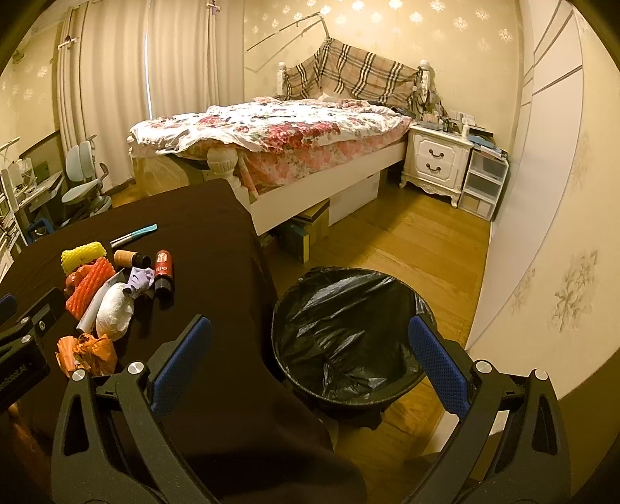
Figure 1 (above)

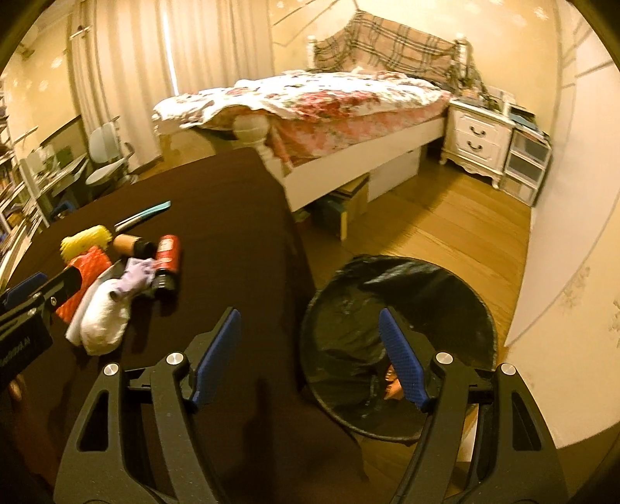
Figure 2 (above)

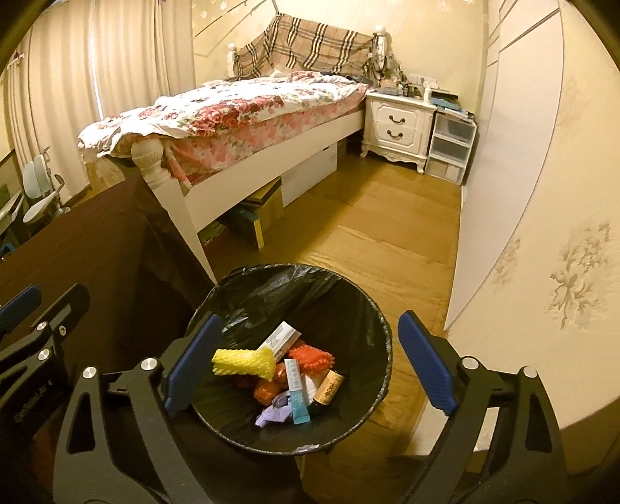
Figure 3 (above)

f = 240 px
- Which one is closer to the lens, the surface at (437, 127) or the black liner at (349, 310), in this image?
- The black liner at (349, 310)
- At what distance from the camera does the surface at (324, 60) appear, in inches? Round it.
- 65 in
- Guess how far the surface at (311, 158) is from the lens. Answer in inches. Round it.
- 51 in
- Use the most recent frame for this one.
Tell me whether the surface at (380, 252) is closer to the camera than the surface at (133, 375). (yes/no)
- No
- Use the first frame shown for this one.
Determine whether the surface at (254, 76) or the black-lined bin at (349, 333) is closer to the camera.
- The black-lined bin at (349, 333)
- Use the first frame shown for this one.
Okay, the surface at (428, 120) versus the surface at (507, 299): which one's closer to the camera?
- The surface at (507, 299)
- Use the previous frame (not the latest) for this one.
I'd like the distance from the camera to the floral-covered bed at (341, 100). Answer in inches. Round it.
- 28 in
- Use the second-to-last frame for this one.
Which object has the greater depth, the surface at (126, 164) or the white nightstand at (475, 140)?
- The surface at (126, 164)
